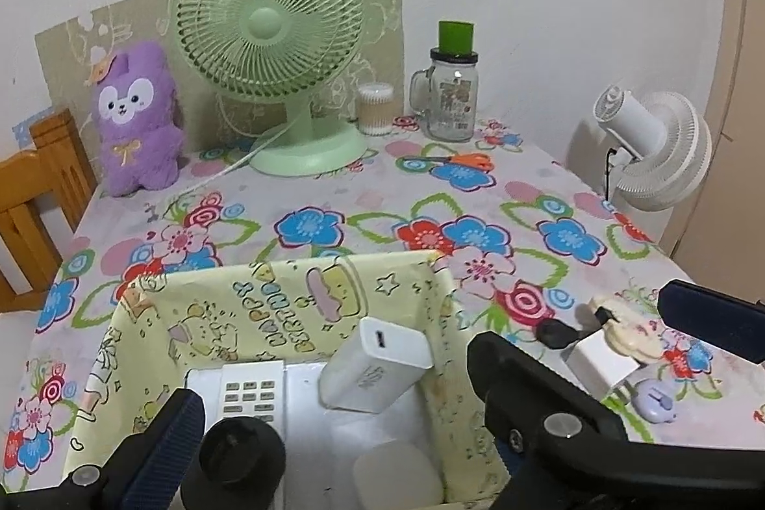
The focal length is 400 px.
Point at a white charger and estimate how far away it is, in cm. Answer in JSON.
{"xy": [379, 359], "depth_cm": 21.0}
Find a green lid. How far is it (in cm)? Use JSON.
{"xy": [455, 34], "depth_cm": 46.8}
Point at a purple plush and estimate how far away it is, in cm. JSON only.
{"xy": [134, 101], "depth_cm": 45.7}
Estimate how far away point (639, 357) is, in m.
0.243
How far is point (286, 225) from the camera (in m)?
0.432
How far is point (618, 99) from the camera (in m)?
0.587
